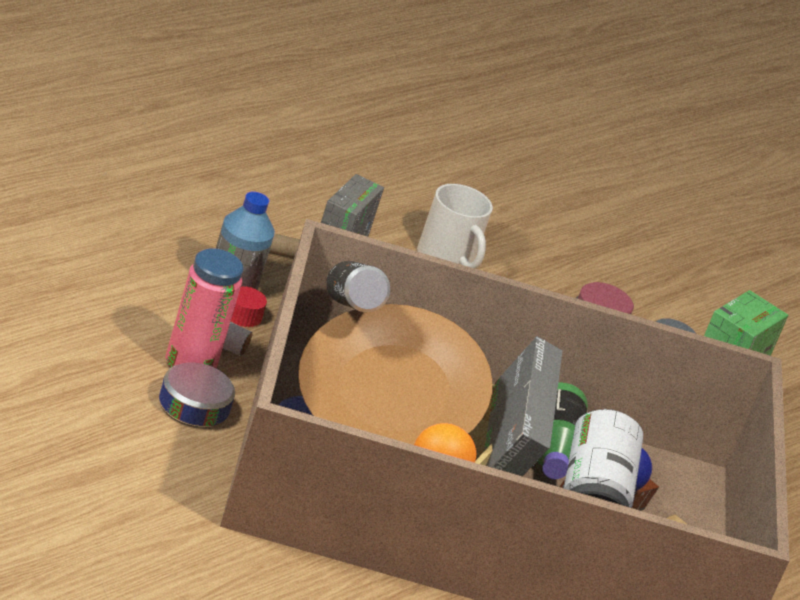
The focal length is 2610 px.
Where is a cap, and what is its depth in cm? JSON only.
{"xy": [249, 307], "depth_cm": 319.6}
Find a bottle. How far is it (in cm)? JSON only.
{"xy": [249, 237], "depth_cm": 319.2}
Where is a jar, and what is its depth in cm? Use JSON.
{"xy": [605, 457], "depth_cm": 286.3}
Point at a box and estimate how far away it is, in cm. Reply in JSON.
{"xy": [524, 409], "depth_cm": 294.8}
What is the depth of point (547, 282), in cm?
349.0
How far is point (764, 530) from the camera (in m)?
2.930
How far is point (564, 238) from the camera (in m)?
3.597
